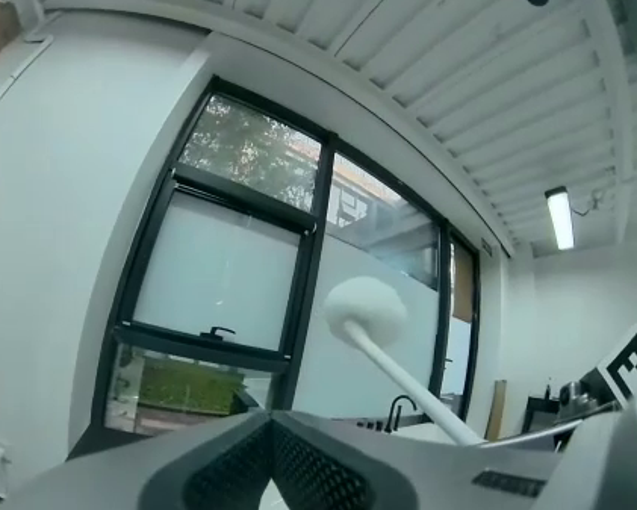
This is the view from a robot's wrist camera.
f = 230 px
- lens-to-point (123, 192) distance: 0.7 m
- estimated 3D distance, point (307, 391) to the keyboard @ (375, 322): no keyboard in view
